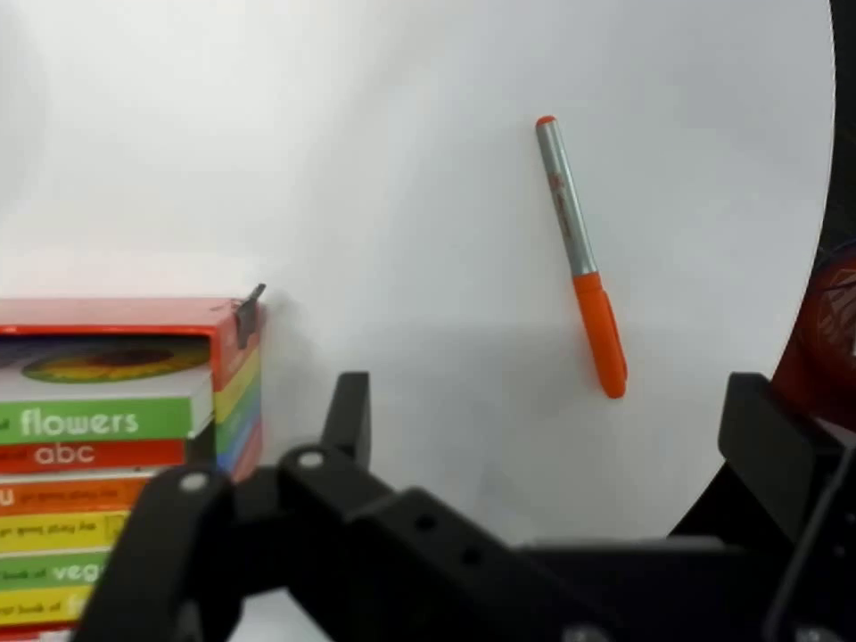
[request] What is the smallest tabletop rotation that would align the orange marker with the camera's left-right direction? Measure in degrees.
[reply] 72°.
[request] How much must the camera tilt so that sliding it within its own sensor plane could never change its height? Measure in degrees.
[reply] 10°.
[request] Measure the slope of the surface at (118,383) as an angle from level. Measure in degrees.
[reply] 87°.
